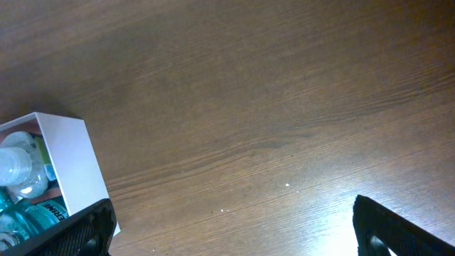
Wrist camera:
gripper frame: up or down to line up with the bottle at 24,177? down
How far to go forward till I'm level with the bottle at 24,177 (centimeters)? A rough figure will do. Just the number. 14
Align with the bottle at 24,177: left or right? left
